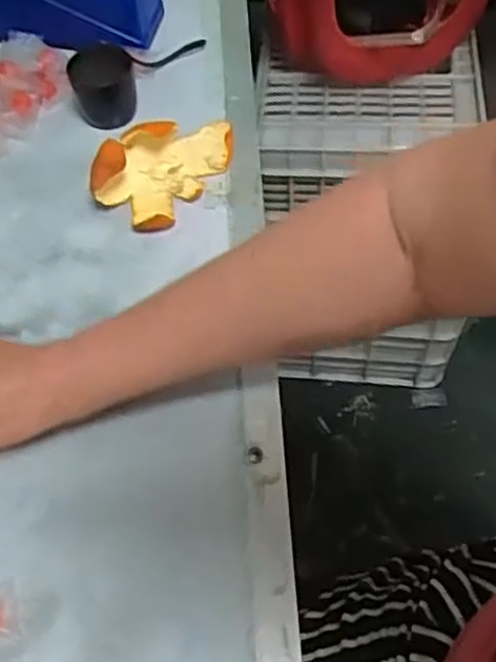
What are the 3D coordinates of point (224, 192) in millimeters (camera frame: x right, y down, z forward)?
(-19, -110, 565)

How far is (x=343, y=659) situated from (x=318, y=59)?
623mm

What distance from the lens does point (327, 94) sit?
0.853 meters

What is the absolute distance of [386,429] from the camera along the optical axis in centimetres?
113.4

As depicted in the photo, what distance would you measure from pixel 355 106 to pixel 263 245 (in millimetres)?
501

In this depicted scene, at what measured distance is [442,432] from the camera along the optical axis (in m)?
1.128

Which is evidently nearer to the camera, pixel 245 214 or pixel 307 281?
pixel 307 281

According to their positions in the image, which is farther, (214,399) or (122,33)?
(122,33)

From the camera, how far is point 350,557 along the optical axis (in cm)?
99.8

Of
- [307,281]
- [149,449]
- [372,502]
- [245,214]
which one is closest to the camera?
[307,281]

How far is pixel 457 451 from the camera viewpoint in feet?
3.643

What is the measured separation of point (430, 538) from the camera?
1014 millimetres

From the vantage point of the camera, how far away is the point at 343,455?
43.43 inches

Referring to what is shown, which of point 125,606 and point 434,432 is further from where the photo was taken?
point 434,432

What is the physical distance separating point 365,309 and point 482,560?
0.746 feet

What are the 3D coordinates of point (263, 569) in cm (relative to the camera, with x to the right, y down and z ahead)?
(0.9, 13.8, 40.9)

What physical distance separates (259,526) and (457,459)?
0.759m

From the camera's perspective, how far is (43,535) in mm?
423

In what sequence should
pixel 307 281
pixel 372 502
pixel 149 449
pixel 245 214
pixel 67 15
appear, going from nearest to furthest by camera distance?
pixel 307 281 < pixel 149 449 < pixel 245 214 < pixel 67 15 < pixel 372 502

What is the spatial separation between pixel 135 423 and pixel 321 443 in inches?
27.11

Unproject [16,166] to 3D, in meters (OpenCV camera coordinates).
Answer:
(-0.187, -0.133, 0.580)

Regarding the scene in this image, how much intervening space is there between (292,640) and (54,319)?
26.7 cm

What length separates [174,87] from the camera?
0.652 meters
